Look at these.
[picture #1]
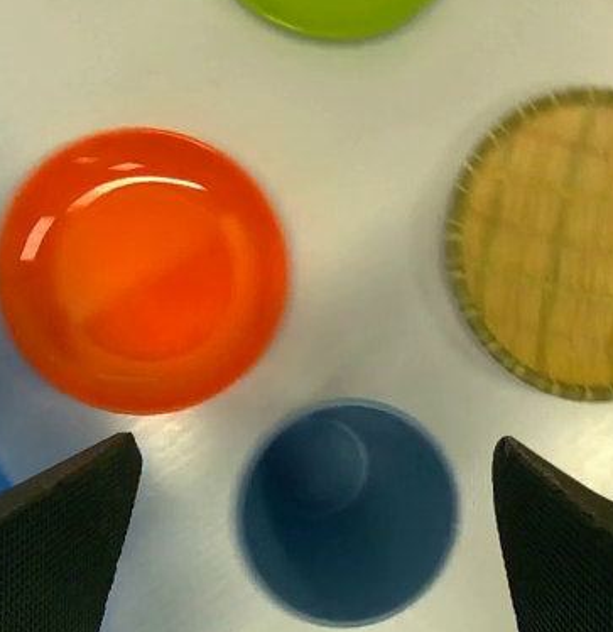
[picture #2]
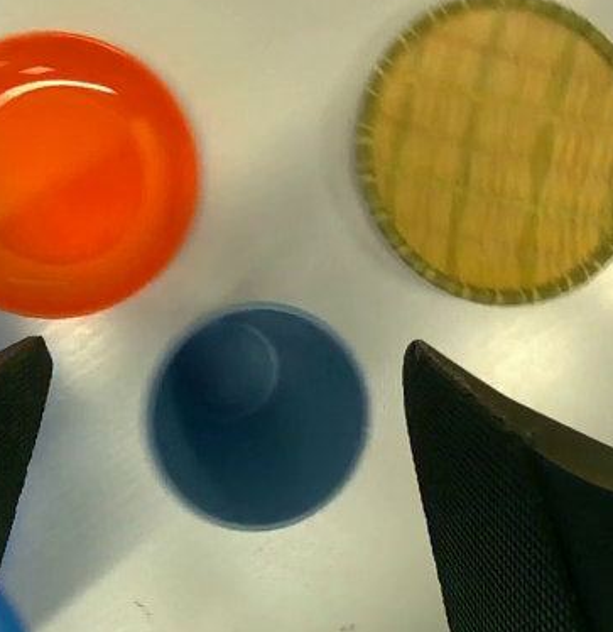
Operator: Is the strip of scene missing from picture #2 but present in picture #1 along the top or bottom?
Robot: Top.
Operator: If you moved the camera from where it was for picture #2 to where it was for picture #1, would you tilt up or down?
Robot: Up.
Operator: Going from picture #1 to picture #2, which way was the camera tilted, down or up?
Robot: Down.
